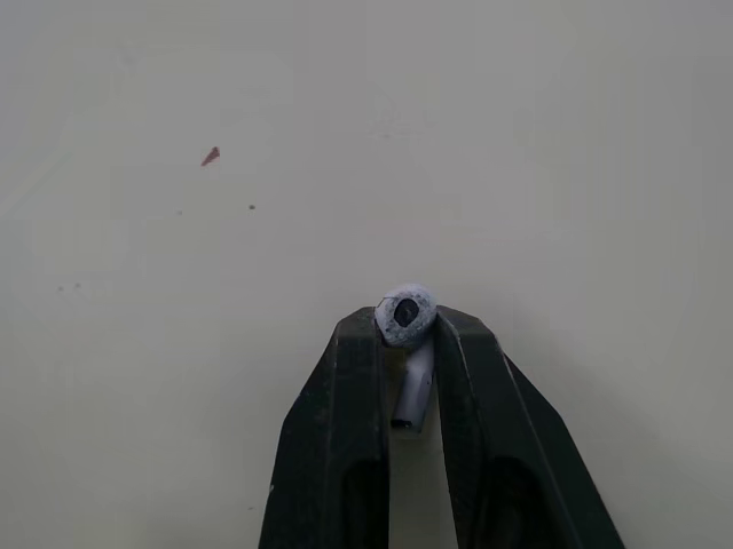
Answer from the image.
Input: Which is farther away in this picture, the spot at (81, 289) or the spot at (386, 312)?
(A) the spot at (81, 289)
(B) the spot at (386, 312)
Output: A
Input: In this picture, how far from the camera is the spot at (480, 405)?
(A) 6.5 centimeters
(B) 3.2 centimeters
Output: A
Input: the depth at the spot at (361, 356)?
(A) 32.8 centimeters
(B) 7.3 centimeters
(C) 12.1 centimeters
(D) 19.9 centimeters
Output: B
